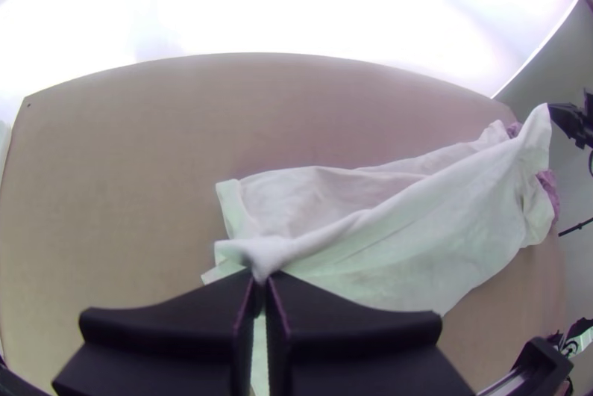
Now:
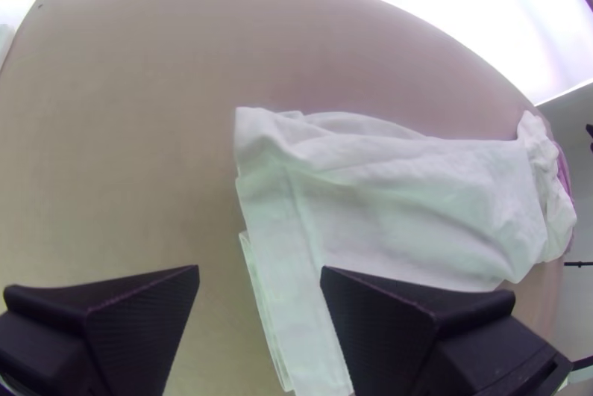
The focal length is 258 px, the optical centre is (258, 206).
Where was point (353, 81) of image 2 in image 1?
[280, 140]
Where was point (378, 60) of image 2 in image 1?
[303, 114]
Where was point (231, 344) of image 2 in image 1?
hidden
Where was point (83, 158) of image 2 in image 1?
[84, 234]
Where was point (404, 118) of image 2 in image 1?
[332, 158]
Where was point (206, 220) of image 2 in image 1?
[178, 269]
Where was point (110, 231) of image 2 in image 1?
[111, 285]
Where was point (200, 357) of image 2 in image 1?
hidden
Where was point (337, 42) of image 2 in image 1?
[265, 109]
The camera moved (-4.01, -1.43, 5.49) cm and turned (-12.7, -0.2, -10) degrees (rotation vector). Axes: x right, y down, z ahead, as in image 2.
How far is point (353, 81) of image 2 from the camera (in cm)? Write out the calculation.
In image 1: (280, 140)
Lens distortion: too large to triangulate
Depth by eye ≈ 19.5 cm
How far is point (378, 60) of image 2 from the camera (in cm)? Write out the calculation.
In image 1: (303, 114)
Lens distortion: too large to triangulate
Depth by eye ≈ 20.4 cm
